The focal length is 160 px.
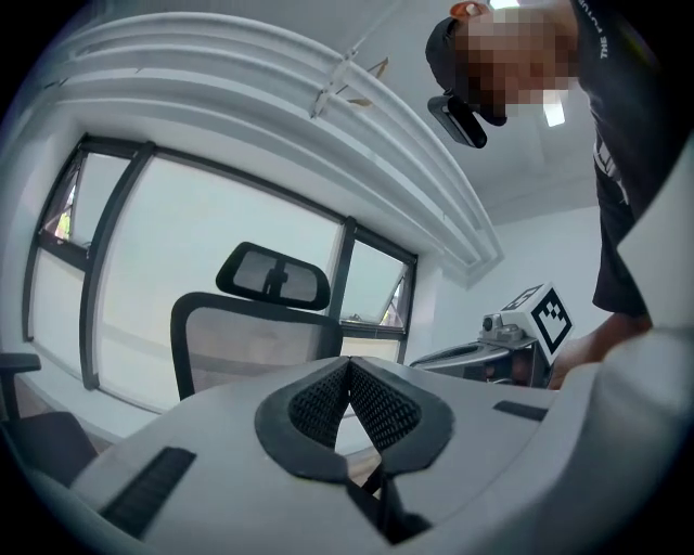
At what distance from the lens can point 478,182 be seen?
2029mm

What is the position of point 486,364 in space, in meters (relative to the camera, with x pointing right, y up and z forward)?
(0.134, -0.085, 0.118)

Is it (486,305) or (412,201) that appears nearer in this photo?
(412,201)

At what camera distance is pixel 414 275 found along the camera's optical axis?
1.76 meters

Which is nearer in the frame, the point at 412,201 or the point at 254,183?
the point at 254,183

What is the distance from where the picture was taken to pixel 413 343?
60.47 inches

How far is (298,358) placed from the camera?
49.2 cm

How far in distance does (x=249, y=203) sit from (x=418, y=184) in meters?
1.24

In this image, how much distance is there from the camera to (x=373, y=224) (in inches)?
54.81

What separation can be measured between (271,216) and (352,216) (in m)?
0.65

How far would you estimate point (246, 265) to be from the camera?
1.454ft

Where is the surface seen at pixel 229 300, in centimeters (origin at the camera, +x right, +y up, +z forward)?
(-33.2, -6.8, 40.1)

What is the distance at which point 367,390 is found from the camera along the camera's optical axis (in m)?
0.09

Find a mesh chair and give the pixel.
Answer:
(261, 326)

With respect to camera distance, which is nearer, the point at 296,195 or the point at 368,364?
the point at 368,364

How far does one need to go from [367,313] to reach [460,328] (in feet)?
4.18

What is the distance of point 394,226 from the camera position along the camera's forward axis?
52.71 inches

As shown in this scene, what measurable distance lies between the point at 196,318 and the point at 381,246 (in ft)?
4.82
